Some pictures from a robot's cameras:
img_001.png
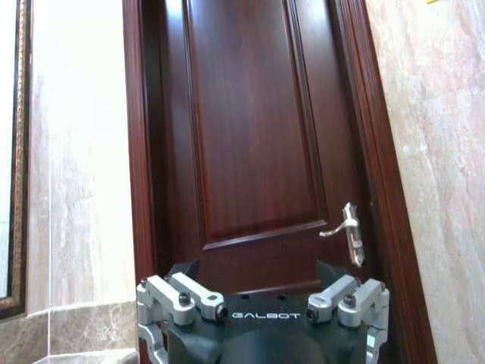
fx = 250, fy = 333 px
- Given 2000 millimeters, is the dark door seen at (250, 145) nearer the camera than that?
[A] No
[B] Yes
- B
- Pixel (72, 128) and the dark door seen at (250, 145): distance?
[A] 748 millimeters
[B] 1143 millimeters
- A
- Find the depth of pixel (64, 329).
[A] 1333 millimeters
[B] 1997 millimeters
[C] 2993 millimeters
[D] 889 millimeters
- D
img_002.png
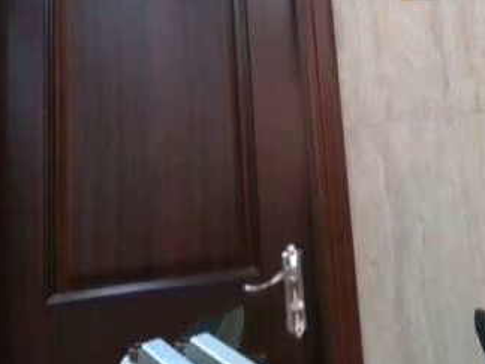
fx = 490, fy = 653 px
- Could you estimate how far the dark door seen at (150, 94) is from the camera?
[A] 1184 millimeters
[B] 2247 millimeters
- A
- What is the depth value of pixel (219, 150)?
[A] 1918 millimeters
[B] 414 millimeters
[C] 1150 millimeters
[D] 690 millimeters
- C
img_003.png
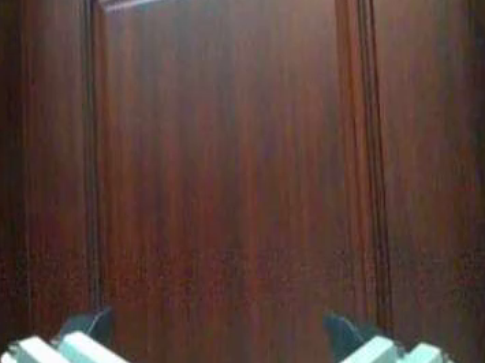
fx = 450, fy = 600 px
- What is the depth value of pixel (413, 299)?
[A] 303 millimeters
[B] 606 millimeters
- B
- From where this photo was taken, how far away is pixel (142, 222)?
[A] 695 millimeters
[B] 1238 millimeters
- A
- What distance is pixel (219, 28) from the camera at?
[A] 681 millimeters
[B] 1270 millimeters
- A
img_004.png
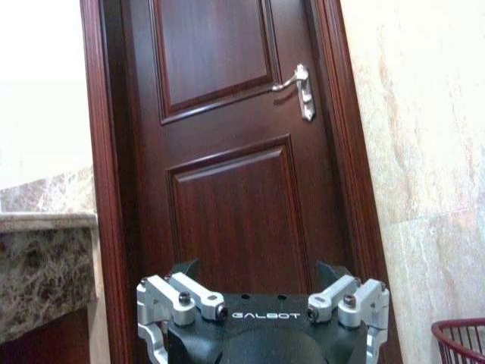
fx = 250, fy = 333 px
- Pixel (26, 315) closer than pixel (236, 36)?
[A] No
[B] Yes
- B
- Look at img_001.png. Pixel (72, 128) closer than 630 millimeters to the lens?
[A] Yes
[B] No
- B
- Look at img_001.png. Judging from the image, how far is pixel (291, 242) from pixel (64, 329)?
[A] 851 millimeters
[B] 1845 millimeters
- A
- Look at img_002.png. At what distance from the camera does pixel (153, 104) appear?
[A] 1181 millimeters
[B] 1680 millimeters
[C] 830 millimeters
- A
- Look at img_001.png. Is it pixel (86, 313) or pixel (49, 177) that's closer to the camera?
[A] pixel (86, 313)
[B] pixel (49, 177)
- A
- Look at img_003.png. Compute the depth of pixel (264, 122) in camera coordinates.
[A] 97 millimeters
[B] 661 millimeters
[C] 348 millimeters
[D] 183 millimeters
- B
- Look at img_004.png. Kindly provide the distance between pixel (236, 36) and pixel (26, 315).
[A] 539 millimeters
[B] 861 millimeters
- B
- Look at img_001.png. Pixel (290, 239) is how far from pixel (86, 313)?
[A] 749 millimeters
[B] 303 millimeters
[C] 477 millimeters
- A
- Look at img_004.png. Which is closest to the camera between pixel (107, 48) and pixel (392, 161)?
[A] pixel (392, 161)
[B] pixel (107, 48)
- A
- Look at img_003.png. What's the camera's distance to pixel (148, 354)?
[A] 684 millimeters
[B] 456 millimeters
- A
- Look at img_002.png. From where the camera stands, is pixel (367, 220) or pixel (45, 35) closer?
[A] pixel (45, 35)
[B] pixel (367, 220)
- B
